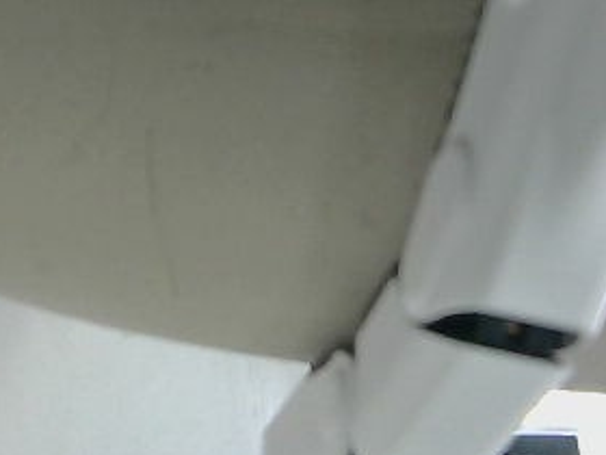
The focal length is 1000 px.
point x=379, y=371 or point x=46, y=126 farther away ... Point x=46, y=126.
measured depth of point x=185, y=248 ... 4.6 inches.
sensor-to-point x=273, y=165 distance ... 4.3 inches.
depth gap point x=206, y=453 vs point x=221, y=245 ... 10.2 inches.
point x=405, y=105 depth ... 4.1 inches.
